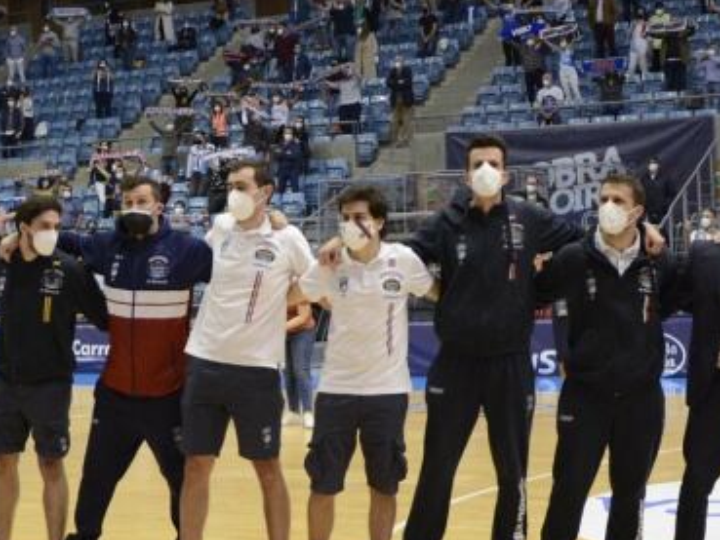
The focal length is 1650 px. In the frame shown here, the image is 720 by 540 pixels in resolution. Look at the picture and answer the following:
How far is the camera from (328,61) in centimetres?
2983

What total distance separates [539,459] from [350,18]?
1820 cm

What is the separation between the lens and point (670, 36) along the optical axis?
2524 centimetres

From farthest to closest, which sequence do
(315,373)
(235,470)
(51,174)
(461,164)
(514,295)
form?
(51,174)
(461,164)
(315,373)
(235,470)
(514,295)

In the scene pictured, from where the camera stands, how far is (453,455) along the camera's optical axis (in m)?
7.57

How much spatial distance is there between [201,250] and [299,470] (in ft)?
17.4

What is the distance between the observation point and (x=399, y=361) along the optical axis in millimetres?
7571

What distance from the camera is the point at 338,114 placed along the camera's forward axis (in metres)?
27.4

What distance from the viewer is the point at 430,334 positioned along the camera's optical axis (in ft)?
63.9

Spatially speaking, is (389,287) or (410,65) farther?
(410,65)

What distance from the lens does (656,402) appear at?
25.3 feet

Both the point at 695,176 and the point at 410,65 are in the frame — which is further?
the point at 410,65

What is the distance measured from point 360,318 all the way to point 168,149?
2142cm

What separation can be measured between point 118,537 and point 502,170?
3.66m

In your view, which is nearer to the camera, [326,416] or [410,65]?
[326,416]

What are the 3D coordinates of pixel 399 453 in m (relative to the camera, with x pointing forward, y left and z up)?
(7.57, -0.17, -0.83)

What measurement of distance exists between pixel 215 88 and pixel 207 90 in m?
0.56

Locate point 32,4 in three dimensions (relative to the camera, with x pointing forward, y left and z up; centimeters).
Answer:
(4042, 813, 659)

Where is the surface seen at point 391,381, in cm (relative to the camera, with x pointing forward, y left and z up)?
(756, -14, -50)

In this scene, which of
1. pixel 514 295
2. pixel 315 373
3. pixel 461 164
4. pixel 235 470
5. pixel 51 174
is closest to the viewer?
pixel 514 295

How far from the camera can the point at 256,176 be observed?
764cm

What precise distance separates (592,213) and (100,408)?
13.5 meters

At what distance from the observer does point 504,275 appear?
24.6ft
